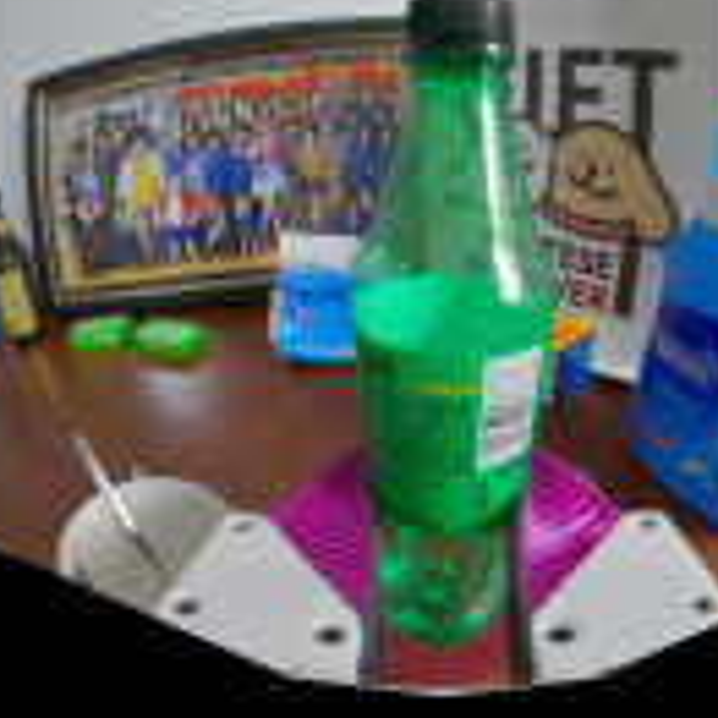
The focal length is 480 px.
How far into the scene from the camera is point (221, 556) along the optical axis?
96mm

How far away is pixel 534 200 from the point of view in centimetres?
38.7

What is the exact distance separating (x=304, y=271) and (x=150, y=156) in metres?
0.300

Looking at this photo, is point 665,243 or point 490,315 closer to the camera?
point 490,315

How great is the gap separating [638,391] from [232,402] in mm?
340

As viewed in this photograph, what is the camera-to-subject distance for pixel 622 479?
29.7cm

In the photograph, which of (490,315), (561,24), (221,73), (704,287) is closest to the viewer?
(490,315)

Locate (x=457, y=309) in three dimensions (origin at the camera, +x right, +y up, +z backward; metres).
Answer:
(0.019, 0.009, -0.089)

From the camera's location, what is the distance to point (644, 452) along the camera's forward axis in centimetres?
29.6

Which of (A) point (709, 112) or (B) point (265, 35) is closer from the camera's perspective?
(A) point (709, 112)

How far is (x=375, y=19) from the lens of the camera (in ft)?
1.586

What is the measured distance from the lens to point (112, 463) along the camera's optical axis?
0.362m

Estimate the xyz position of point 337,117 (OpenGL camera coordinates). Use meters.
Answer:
(-0.036, 0.299, -0.550)

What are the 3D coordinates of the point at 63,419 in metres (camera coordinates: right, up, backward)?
(-0.305, -0.078, -0.415)

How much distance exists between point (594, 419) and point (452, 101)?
33.9cm

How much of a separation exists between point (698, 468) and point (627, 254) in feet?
0.604

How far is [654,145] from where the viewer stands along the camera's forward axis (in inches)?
10.82

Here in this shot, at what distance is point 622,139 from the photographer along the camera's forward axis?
0.295m

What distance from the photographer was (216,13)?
51.0 centimetres

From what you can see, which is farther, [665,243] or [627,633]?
[665,243]

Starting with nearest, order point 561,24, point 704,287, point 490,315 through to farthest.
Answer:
1. point 490,315
2. point 704,287
3. point 561,24

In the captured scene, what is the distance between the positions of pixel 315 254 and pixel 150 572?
33.1 centimetres

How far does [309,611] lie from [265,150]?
57.7 centimetres
